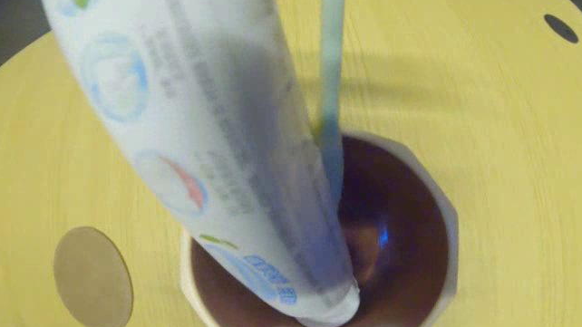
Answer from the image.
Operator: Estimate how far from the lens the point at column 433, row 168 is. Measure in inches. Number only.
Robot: 7.2
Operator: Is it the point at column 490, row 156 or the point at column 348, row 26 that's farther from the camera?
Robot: point at column 348, row 26
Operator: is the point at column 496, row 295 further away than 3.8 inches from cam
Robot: yep
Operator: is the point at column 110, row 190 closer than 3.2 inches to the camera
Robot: nope
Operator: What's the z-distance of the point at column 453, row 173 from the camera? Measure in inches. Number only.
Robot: 7.1
